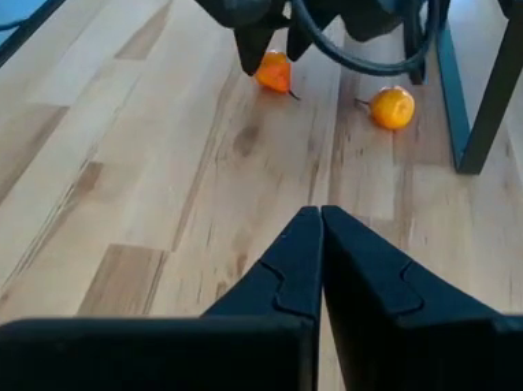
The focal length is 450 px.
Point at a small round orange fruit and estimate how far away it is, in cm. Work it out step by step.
Location: (393, 108)
Edge pixels: (371, 119), (412, 98)
Span in pixels = sqrt((412 - 371)^2 + (119 - 98)^2) = 46 px
Real span ≈ 3.4 cm
Depth = focal length * real span / span in pixels = 450 * 3.4 / 46 = 33.3 cm
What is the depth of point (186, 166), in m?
0.322
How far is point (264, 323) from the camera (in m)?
0.035
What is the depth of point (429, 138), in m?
0.334
